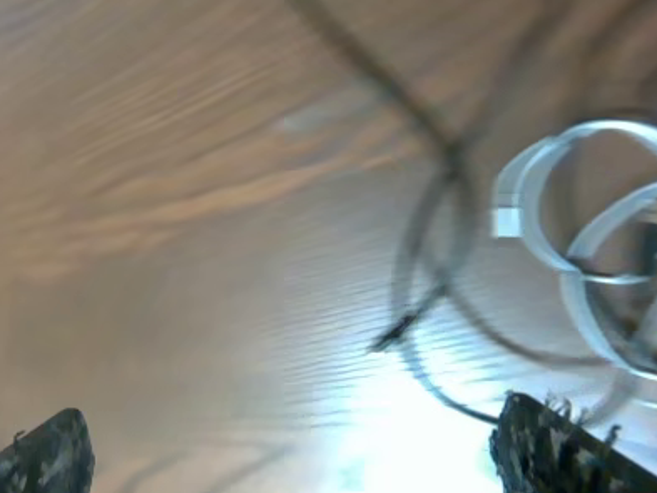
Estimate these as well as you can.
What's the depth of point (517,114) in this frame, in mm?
315 mm
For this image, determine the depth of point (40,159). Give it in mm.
440 mm
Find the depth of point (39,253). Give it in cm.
46.0 cm
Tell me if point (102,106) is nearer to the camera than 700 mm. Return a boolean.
true
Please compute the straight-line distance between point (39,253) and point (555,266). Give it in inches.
16.2 in
